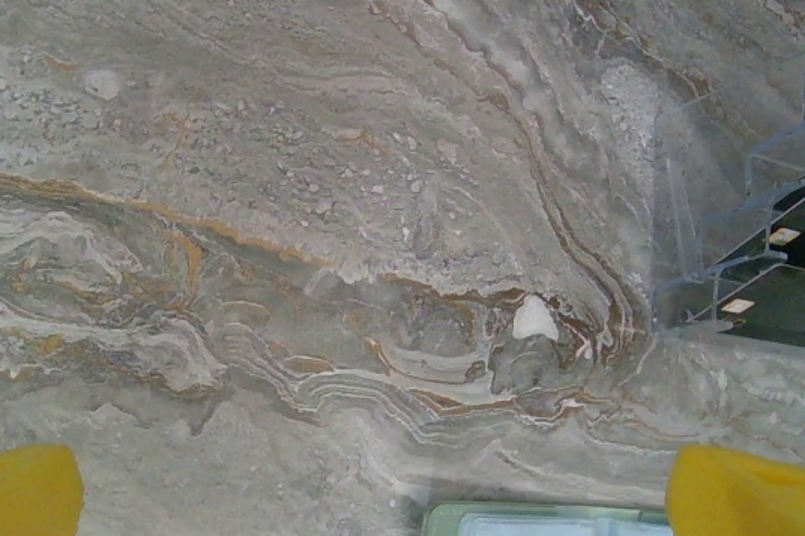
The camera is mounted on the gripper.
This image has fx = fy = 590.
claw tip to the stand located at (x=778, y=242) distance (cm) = 20
